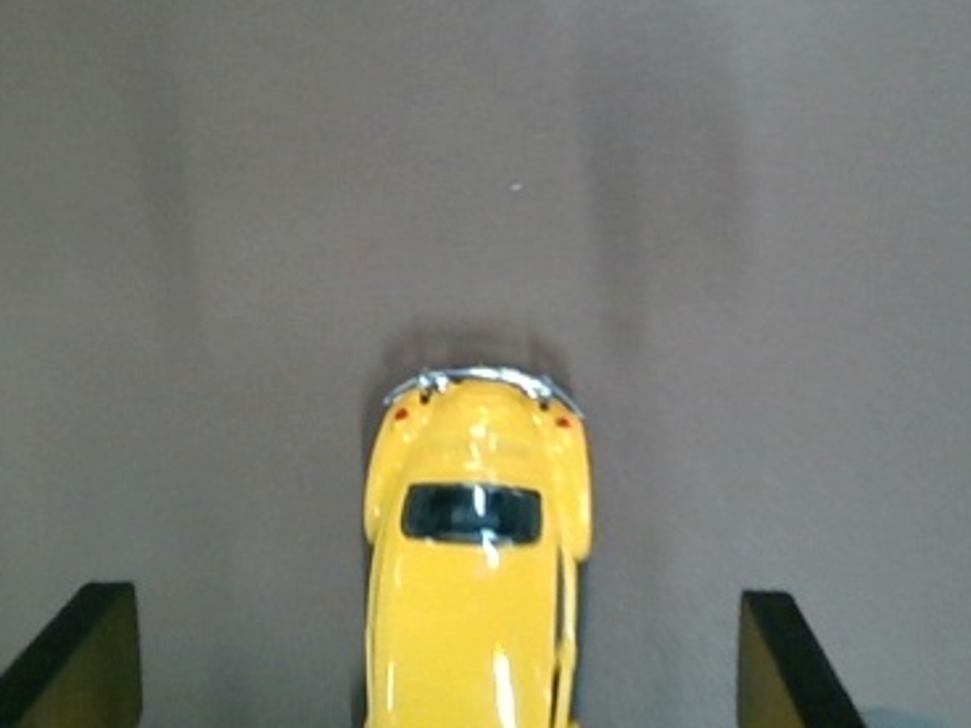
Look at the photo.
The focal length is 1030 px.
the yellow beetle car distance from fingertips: 2.2 cm
